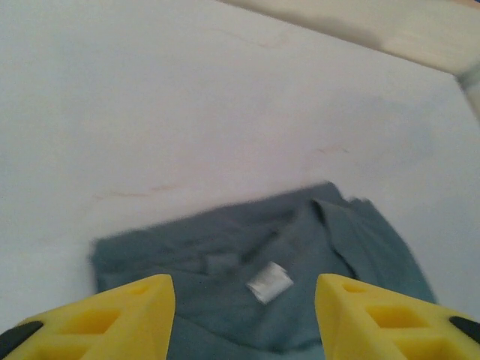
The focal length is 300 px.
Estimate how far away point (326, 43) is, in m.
0.47
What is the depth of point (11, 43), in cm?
25.6
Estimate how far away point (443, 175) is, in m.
0.46
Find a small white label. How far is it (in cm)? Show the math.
Pixel: (268, 282)
Edges: (260, 272), (279, 293)
Apparent size = sqrt((279 - 260)^2 + (293 - 272)^2) = 28 px
Physical size ≈ 2.0 cm
Distance from the camera = focal length * physical size / apparent size = 300 * 2.0 / 28 = 21.4 cm
